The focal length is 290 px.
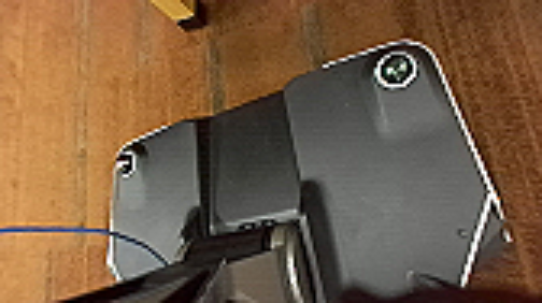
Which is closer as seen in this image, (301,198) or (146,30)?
(301,198)

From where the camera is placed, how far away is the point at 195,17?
928 millimetres

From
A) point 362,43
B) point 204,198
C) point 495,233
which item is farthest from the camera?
point 362,43

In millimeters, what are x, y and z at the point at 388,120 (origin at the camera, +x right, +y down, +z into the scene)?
(167, -43, 412)

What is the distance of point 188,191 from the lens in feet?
1.728

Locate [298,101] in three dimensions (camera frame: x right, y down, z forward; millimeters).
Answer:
(45, -82, 477)

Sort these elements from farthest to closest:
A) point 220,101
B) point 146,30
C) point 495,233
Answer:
point 146,30, point 220,101, point 495,233

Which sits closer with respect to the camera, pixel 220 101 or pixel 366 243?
pixel 366 243

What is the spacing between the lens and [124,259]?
560 mm

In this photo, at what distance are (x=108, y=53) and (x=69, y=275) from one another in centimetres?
83.7

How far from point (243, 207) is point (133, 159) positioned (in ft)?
0.861

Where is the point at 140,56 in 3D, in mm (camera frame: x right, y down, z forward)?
(-471, -345, 1052)

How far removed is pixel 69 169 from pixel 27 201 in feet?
0.912

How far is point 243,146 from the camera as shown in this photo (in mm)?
546

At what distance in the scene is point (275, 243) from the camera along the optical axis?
0.347 meters

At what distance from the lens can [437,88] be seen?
397 millimetres

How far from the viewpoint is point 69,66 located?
1225 millimetres

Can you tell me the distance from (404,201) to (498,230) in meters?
0.103

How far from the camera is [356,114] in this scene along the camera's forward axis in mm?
433

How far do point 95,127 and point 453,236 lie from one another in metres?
1.166

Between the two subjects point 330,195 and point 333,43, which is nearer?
point 330,195

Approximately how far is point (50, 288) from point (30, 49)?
1.085m

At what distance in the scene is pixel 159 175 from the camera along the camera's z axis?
0.567m
